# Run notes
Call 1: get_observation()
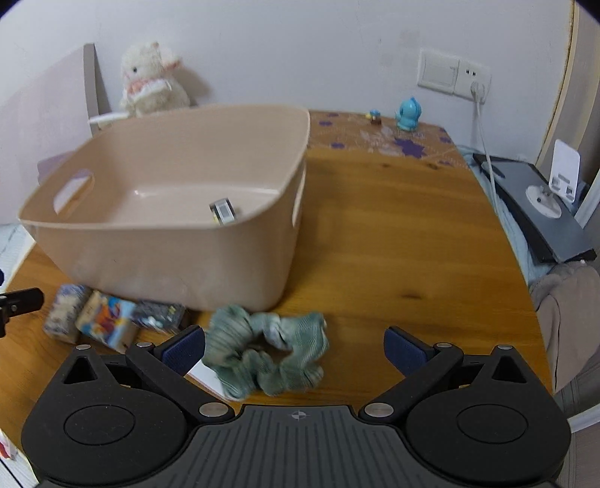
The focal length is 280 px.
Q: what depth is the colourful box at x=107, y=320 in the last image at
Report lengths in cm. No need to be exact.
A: Somewhere near 21 centimeters.
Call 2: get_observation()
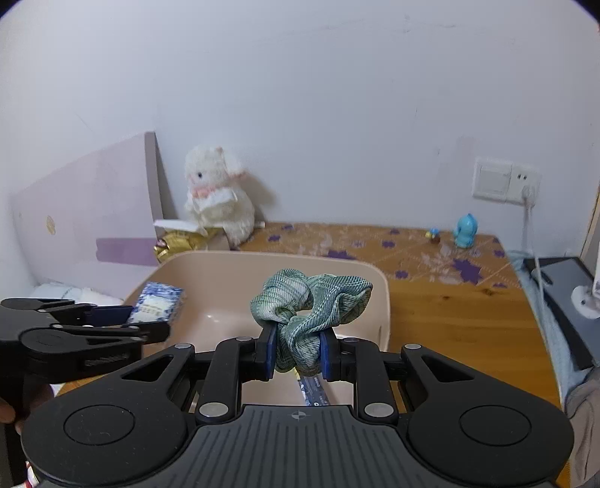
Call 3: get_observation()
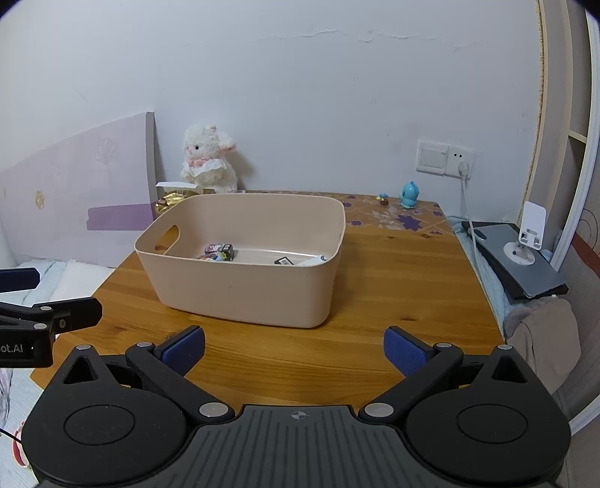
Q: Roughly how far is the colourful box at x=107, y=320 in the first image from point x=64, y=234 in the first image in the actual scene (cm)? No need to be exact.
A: 9 centimeters or so.
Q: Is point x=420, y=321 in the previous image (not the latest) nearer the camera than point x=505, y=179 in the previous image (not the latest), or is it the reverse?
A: Point x=420, y=321 in the previous image (not the latest), it seems.
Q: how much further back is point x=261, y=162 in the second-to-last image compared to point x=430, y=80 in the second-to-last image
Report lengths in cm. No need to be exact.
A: 20 centimeters behind.
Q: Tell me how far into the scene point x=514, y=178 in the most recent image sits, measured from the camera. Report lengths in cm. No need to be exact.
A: 64 centimeters or so.
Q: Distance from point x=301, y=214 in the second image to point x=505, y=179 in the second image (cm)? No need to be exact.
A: 49 centimeters or so.
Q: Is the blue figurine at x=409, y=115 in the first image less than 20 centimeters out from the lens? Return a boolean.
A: False
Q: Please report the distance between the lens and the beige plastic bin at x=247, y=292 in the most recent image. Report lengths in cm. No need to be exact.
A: 34 centimeters or so.
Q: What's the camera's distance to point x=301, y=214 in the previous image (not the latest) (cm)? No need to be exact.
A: Approximately 67 centimeters.
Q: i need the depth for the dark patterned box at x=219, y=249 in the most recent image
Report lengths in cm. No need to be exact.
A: About 50 centimeters.
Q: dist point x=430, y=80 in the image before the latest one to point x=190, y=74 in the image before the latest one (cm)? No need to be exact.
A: That's roughly 54 centimeters.
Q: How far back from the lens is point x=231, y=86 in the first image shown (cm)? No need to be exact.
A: I'd say 53 centimeters.
